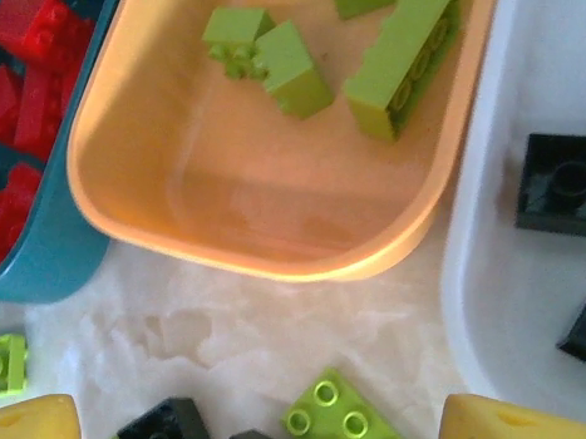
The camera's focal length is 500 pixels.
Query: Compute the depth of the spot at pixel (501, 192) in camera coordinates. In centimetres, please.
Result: The depth is 20 centimetres.
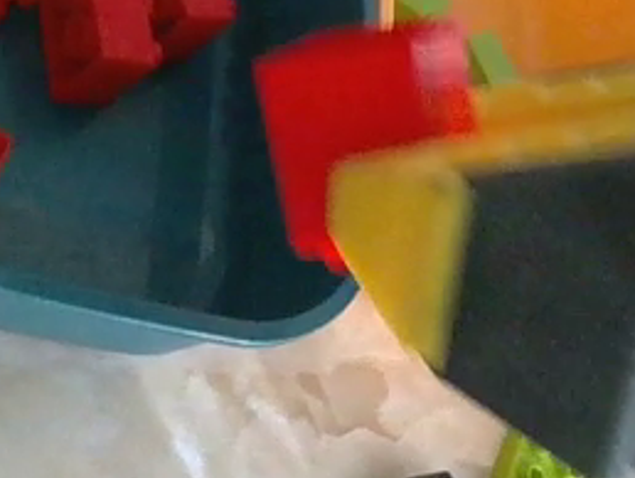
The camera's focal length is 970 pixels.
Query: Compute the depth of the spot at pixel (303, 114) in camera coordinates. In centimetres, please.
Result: The depth is 19 centimetres.
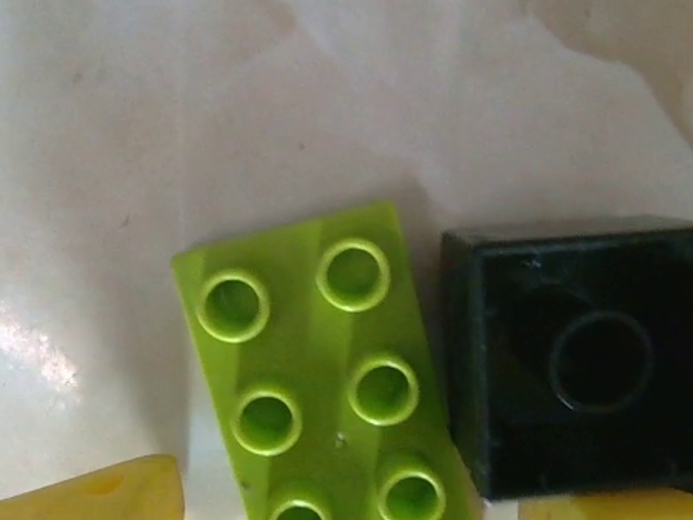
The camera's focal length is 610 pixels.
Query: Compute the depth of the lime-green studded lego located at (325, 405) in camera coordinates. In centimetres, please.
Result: The depth is 8 centimetres.
